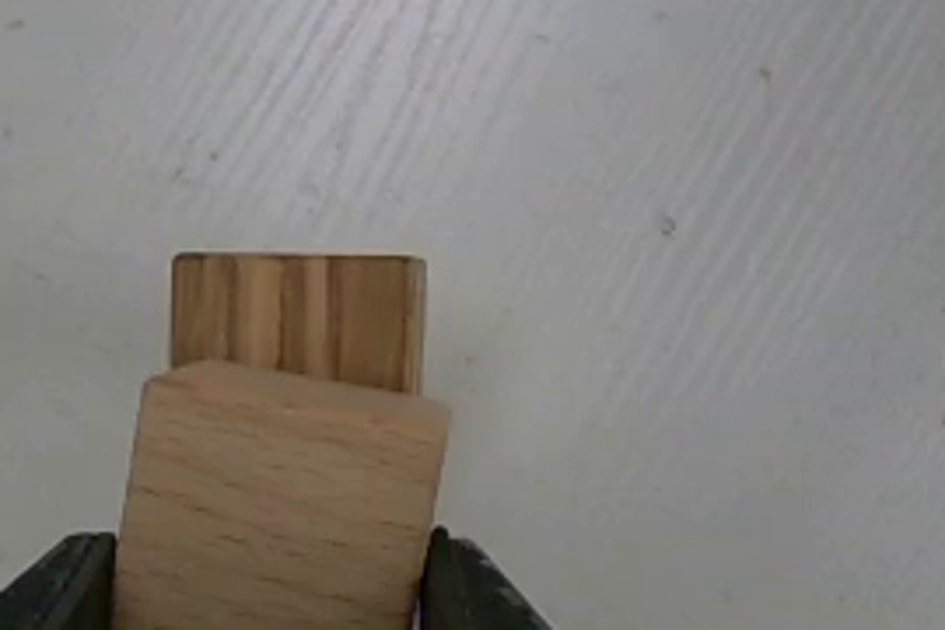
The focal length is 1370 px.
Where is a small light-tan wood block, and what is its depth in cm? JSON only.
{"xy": [281, 484], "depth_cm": 13.2}
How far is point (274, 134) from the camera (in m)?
0.264
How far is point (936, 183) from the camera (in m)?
0.251
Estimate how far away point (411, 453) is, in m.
0.130
